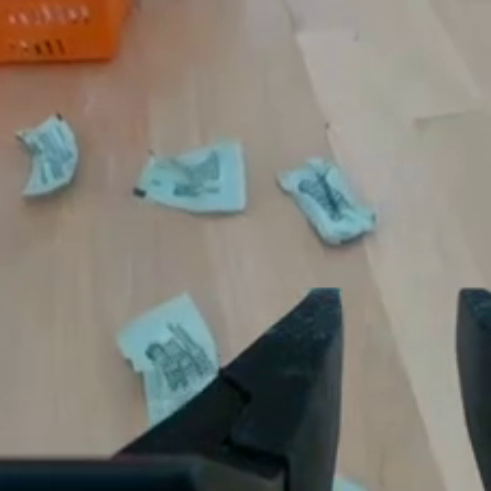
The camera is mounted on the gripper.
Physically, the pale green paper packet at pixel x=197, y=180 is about 5.2cm in length.
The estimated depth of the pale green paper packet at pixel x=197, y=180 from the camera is 34.5cm.
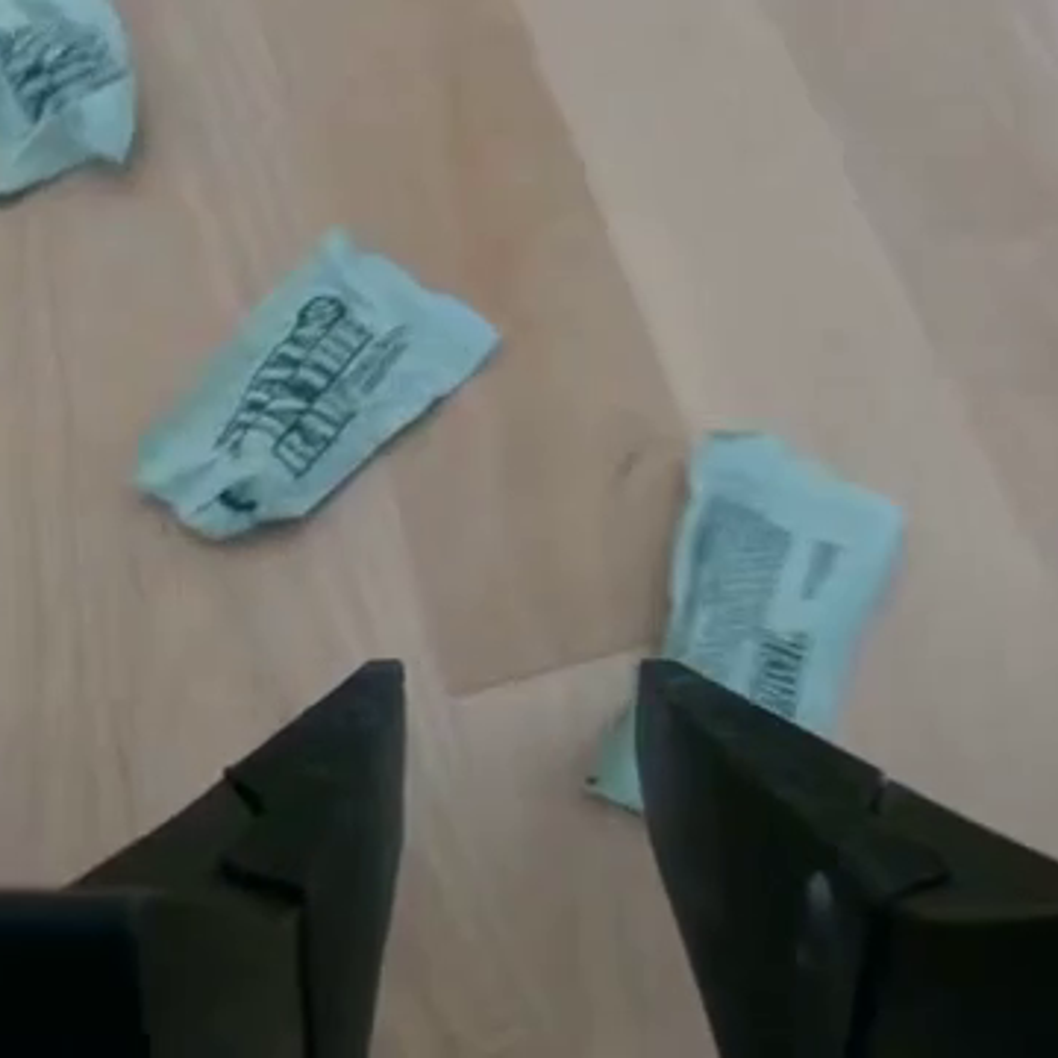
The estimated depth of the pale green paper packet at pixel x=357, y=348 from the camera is 15.7cm.
